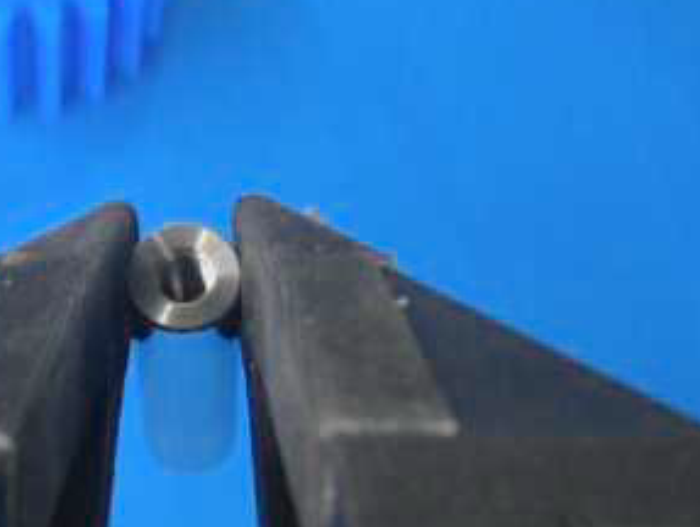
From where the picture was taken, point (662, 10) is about 0.343 m away.
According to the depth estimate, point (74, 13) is 0.287 m from the camera.
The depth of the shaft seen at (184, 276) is 0.154 m.
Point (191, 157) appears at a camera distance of 0.306 m.
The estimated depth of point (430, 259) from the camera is 0.302 m.
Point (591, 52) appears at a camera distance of 0.334 m.
